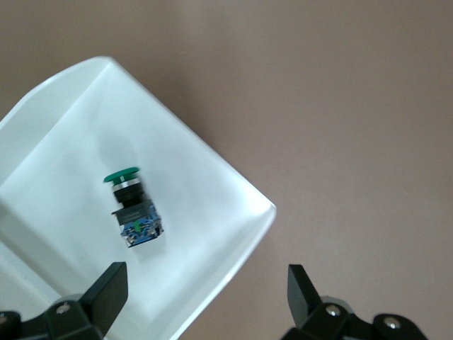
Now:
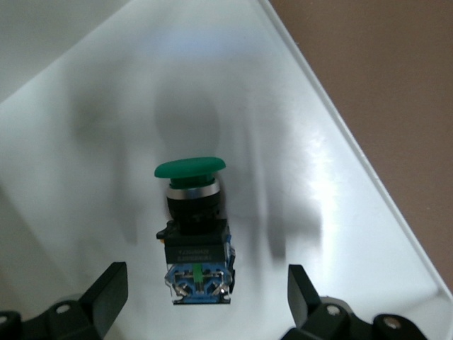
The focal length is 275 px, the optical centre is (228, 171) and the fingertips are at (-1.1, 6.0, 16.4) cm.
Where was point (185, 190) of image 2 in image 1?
[120, 184]
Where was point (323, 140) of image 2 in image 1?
[190, 147]
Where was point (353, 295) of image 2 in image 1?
[224, 224]
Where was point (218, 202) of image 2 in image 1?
[140, 187]
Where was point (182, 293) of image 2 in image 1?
[132, 241]
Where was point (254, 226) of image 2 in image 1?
[166, 199]
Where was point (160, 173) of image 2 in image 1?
[106, 179]
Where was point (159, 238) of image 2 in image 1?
[113, 213]
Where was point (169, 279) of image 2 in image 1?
[123, 234]
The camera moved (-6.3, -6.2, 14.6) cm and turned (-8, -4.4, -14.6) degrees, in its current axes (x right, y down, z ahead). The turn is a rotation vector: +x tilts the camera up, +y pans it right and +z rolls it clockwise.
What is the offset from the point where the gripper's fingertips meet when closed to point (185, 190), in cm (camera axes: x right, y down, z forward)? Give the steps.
Same point in image 1: (120, 184)
Lens distortion: small
Corrected for the turn = (120, 184) rotated by (8, 4.4, 14.6) degrees = (148, 121)
Disparity in y = 121 - 190 = -69 px
Pixels from centre = 121 - 171 = -50 px
Depth = (focal length · move down - pixels from centre · move ahead) / disparity = (275 · (-6.2) - (-50) · 14.6) / (-69) = (-1705 - (-730)) / (-69) = -975 / (-69) = 14.1 cm
Right of the camera = (x - centre x) · depth / focal length = (185 - 228) · 14.1 / 275 = -2.2 cm
Down from the camera = (y - centre y) · depth / focal length = (190 - 171) · 14.1 / 275 = 1.0 cm
From the fingertips = (right, down, depth) - fingertips = (-2.2, 1.0, 14.1) - (-1.1, 6.0, 16.4) = (-1.1, -5.0, -2.3) cm
Between the fingers? no
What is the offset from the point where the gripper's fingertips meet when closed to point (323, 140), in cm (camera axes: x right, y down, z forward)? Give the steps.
Same point in image 1: (190, 147)
Lens distortion: small
Corrected for the turn = (190, 147) rotated by (8, 4.4, 14.6) degrees = (223, 102)
Disparity in x = 223 - 323 = -100 px
Pixels from centre = 223 - 228 = -5 px
Depth = (focal length · move right - pixels from centre · move ahead) / disparity = (275 · (-6.3) - (-5) · 14.6) / (-100) = (-1732.5 - (-73)) / (-100) = -1659.5 / (-100) = 16.6 cm
Right of the camera = (x - centre x) · depth / focal length = (323 - 228) · 16.6 / 275 = 5.7 cm
Down from the camera = (y - centre y) · depth / focal length = (140 - 171) · 16.6 / 275 = -1.9 cm
From the fingertips = (right, down, depth) - fingertips = (5.7, -1.9, 16.6) - (-1.1, 6.0, 16.4) = (6.8, -7.9, 0.2) cm
Between the fingers? no
